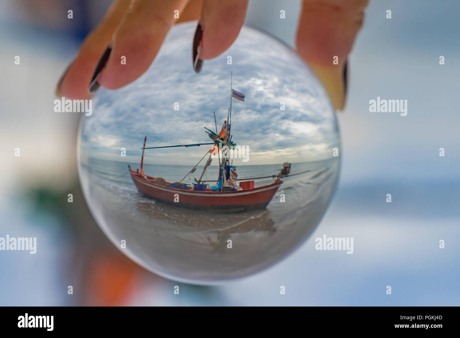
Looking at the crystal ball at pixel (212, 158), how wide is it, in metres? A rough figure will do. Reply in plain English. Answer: Something like 0.08 m.
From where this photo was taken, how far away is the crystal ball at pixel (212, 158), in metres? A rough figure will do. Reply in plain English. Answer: The depth is 0.12 m.
